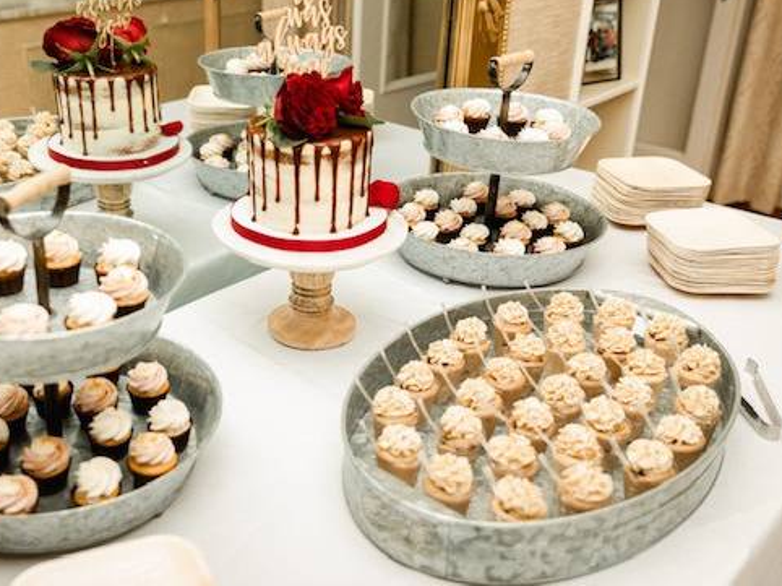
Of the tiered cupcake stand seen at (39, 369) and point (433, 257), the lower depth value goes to the tiered cupcake stand seen at (39, 369).
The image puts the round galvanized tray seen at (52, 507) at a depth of 134 cm.
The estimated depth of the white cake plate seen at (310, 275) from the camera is 165 cm.
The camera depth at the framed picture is 320 cm.
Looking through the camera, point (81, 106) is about 178 cm away.
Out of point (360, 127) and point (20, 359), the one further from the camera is point (360, 127).
